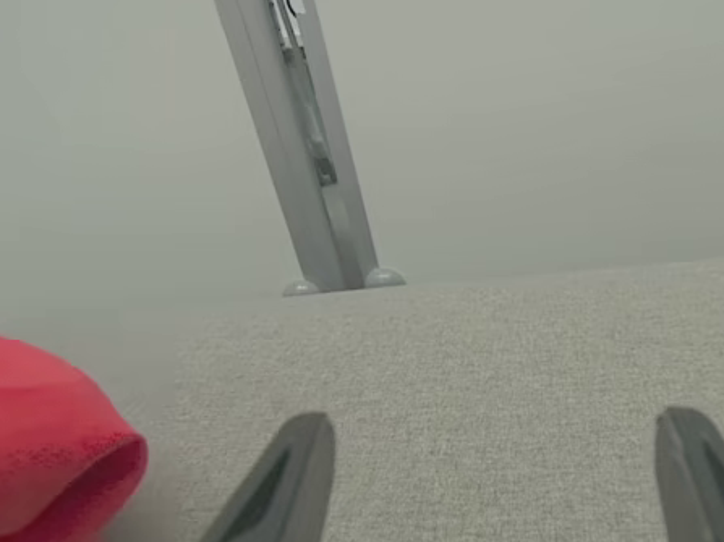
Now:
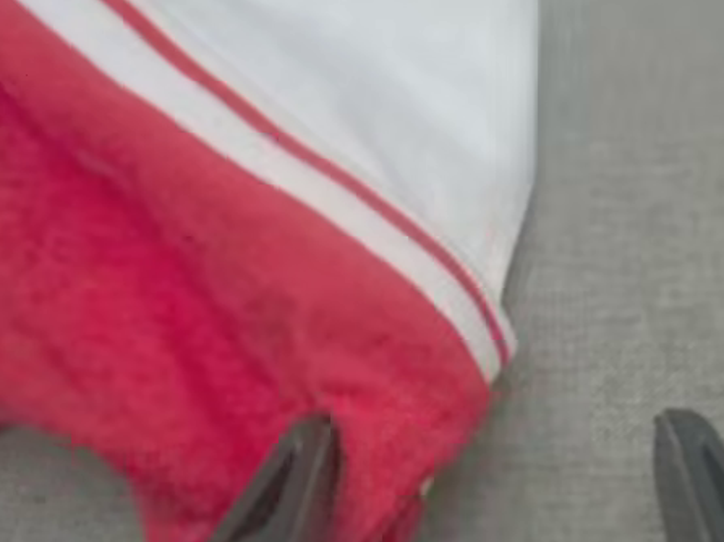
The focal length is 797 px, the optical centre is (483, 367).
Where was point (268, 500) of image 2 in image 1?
on the gripper
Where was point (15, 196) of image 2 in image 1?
out of view
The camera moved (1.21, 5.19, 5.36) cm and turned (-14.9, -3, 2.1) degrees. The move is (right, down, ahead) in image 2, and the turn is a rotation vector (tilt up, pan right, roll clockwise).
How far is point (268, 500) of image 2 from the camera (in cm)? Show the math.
Same point in image 1: it moves with the camera, so can't triangulate
Depth by eye: about 9.0 cm
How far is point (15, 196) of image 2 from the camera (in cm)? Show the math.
Same point in image 1: out of view, so can't triangulate
Depth by eye: about 12.6 cm
